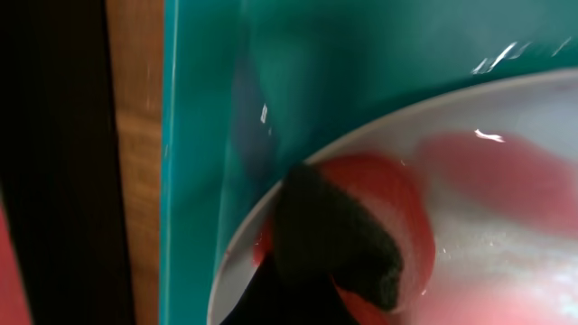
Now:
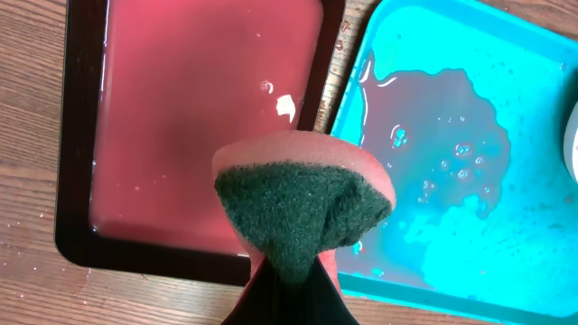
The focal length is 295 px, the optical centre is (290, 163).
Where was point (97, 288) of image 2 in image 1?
out of view
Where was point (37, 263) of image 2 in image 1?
out of view
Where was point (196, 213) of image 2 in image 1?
out of view
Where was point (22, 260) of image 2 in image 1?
out of view
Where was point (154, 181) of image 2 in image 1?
out of view
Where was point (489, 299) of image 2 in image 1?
out of view
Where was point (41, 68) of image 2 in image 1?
out of view
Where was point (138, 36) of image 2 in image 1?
out of view
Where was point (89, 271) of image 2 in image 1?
out of view
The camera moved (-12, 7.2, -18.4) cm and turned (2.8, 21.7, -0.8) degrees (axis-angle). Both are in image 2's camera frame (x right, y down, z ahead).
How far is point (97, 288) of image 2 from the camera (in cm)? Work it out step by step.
Match in image 1: out of view, so can't triangulate
Depth ≈ 29.2 cm
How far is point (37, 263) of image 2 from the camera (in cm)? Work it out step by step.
Match in image 1: out of view, so can't triangulate
Depth ≈ 27.8 cm
